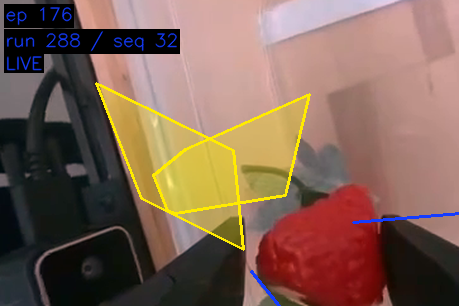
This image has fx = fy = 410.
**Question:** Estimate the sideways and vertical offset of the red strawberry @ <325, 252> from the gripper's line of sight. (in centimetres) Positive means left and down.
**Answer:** -0.2, 0.1

